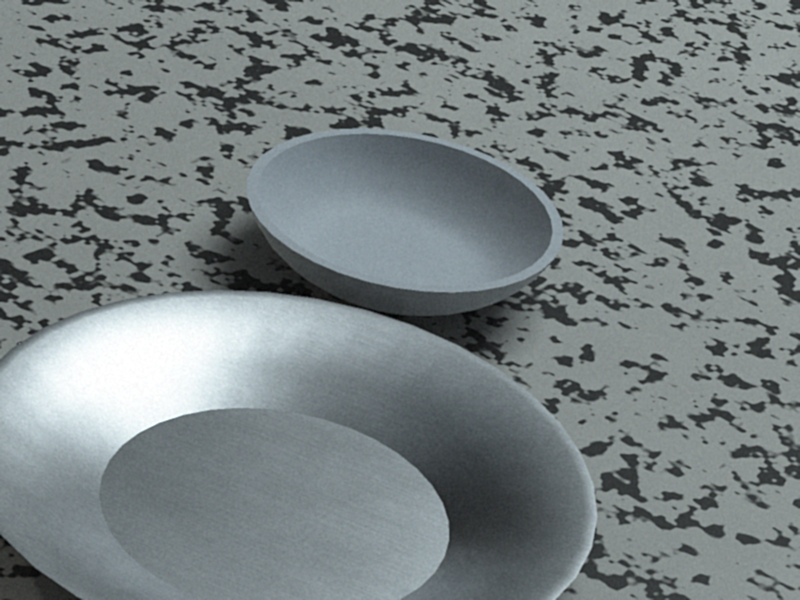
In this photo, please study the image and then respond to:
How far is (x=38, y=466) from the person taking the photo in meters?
0.632

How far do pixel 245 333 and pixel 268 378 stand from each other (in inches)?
0.54

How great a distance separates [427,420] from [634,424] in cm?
6.2

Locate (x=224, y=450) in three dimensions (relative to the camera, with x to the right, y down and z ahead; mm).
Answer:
(-42, 36, 663)

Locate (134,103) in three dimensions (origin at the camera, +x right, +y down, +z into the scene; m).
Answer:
(-0.078, -0.057, 0.814)

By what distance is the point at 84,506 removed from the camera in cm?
63.1

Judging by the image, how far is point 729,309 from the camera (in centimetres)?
76.8

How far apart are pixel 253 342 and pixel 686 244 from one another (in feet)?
0.526

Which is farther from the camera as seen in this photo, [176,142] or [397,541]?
[176,142]

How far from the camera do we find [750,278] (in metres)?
0.785

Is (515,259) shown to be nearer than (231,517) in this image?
No

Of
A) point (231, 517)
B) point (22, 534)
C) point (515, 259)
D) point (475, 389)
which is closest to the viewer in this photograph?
point (22, 534)

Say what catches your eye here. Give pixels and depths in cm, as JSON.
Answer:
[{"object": "bowl", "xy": [403, 220], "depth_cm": 77.2}]

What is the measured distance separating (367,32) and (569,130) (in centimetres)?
7.8

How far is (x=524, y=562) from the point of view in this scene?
628 mm

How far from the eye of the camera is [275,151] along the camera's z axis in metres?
0.759

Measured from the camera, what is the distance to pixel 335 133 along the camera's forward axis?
77.4cm

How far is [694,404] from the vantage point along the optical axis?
0.723 meters
